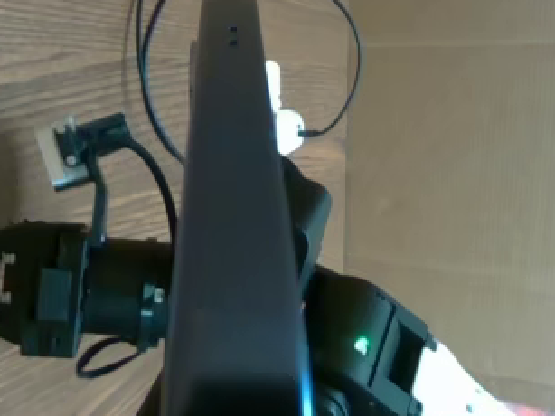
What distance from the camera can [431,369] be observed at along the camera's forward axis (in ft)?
1.16

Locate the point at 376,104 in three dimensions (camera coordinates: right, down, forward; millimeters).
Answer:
(176, -187, 1056)

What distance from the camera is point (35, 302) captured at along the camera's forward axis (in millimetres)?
303

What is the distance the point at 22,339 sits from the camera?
0.30 metres

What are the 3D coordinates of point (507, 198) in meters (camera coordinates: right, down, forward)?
(0.375, -0.018, 0.991)

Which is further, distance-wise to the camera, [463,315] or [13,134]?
[463,315]

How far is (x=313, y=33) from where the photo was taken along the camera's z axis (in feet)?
2.89

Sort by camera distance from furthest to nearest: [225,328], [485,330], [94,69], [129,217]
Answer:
[485,330] > [129,217] > [94,69] > [225,328]

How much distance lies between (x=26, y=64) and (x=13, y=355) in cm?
20.3

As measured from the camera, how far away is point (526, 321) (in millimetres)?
1007

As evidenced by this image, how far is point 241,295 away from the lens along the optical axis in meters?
0.07

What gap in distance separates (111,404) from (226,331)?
49.6 cm

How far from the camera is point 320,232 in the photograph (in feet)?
1.00

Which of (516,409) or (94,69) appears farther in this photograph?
(516,409)

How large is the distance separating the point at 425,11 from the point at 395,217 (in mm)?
361

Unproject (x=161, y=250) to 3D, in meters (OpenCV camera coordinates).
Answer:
(-0.067, 0.024, 0.338)

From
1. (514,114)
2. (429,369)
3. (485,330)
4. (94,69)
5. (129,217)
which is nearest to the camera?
(429,369)

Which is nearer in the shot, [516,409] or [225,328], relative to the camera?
[225,328]

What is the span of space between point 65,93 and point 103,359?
8.87 inches

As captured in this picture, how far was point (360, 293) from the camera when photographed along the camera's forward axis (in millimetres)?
354

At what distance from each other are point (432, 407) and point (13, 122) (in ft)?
1.04

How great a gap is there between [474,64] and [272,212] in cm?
98.8

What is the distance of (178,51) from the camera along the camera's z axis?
1.829 ft
